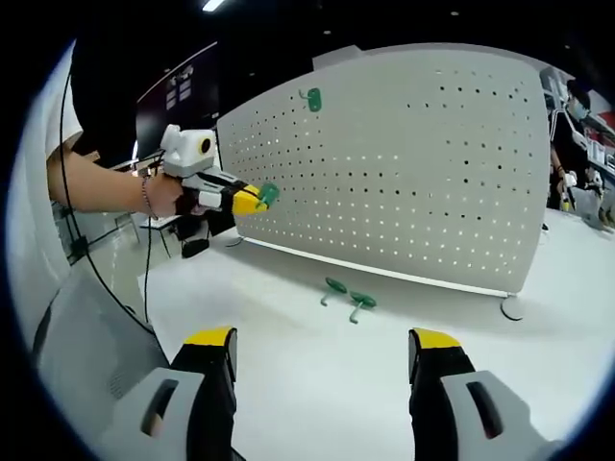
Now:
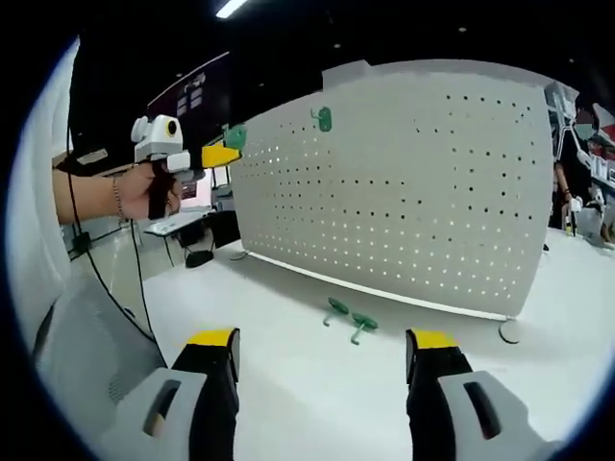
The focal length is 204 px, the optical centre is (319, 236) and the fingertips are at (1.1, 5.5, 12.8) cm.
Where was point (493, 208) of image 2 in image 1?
[490, 182]
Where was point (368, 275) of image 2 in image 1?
[365, 253]
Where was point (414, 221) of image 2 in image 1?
[409, 196]
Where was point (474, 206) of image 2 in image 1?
[470, 180]
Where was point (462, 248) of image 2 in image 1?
[460, 222]
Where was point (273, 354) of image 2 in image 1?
[271, 338]
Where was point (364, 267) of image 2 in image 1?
[360, 245]
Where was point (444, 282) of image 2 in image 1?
[442, 258]
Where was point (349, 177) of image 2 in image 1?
[341, 155]
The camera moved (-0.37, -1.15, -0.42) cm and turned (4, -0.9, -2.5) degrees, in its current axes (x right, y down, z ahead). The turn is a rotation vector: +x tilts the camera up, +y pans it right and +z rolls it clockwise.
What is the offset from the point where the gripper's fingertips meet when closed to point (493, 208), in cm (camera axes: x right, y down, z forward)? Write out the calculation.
Same point in image 1: (490, 182)
Lens distortion: too large to triangulate
Estimated depth ~ 20.3 cm
Right of the camera ~ 24.1 cm
Down from the camera ~ -3.8 cm
From the fingertips = (right, down, depth) - fingertips = (24.1, -3.8, 20.3) - (1.1, 5.5, 12.8) = (23.0, -9.3, 7.5) cm
Between the fingers? no
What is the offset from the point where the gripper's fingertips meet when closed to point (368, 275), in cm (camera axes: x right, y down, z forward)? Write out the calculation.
Same point in image 1: (365, 253)
Lens distortion: small
Corrected for the turn = (365, 253) rotated by (-4, 0.9, 2.5) degrees = (368, 270)
Disparity in y = 270 - 275 = -5 px, too small to triangulate
Estimated depth ~ 36.5 cm
Right of the camera ~ 9.1 cm
Down from the camera ~ 7.3 cm
From the fingertips = (right, down, depth) - fingertips = (9.1, 7.3, 36.5) - (1.1, 5.5, 12.8) = (8.0, 1.8, 23.7) cm
Between the fingers? no
